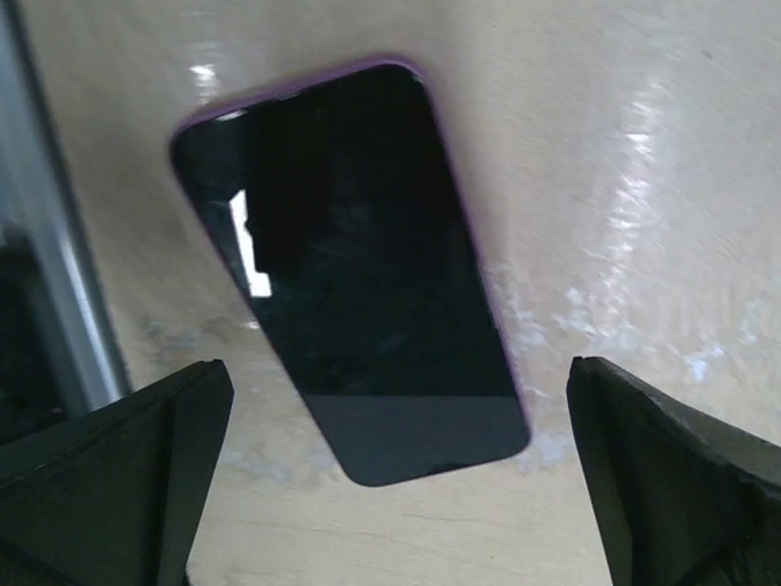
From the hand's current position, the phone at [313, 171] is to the left.
